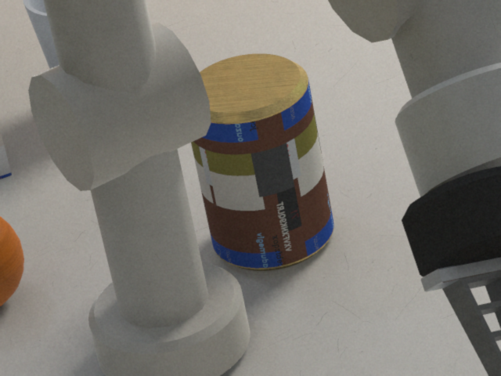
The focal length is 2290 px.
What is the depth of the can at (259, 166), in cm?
134.6
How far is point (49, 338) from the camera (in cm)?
133.1
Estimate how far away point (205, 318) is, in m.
1.262
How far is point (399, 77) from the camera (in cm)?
151.7
